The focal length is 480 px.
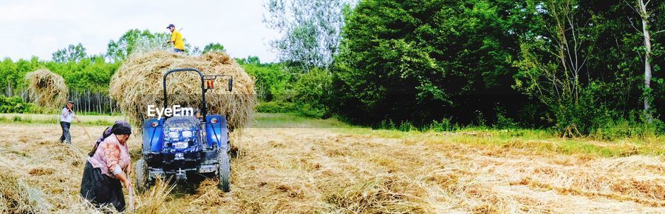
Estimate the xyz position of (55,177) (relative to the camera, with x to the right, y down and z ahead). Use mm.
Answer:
(-4779, 1214, 7827)

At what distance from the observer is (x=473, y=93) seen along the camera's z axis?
2188 centimetres

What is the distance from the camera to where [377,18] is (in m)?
23.6

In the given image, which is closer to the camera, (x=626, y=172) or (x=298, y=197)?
(x=298, y=197)

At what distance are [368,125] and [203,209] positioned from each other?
19849 mm

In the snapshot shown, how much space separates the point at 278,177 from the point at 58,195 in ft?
11.9

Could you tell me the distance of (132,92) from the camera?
9.12 meters

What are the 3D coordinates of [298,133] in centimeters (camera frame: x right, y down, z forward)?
(-140, 106, 1910)

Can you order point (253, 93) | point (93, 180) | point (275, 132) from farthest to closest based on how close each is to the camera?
point (275, 132), point (253, 93), point (93, 180)

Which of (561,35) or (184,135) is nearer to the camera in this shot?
(184,135)

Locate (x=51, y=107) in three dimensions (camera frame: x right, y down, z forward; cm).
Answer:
(-1098, 3, 1770)

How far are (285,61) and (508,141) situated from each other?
25.4 m

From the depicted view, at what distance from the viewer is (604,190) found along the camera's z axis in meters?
7.30

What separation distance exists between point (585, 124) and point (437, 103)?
868 centimetres

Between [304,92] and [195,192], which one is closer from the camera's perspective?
[195,192]

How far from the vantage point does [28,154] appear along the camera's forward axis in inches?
410

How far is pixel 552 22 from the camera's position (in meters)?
17.7

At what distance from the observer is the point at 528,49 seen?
55.7 ft

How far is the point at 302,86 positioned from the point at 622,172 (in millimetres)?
26765

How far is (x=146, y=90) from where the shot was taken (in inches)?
357

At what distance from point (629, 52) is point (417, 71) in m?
7.88

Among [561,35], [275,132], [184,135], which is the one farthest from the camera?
[275,132]

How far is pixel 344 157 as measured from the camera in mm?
11431
